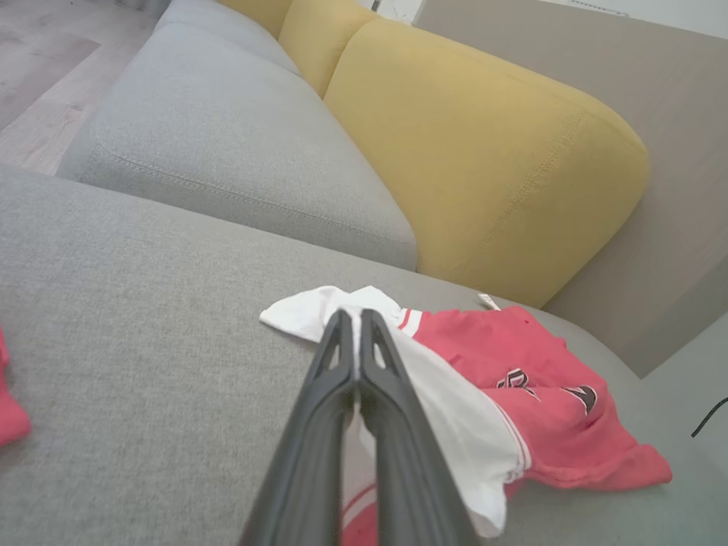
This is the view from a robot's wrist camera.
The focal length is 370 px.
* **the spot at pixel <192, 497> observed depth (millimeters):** 158
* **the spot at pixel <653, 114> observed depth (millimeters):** 751
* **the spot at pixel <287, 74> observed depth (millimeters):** 1287
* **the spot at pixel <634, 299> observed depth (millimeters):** 711
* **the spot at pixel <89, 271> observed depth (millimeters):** 229
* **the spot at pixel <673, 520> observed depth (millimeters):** 316
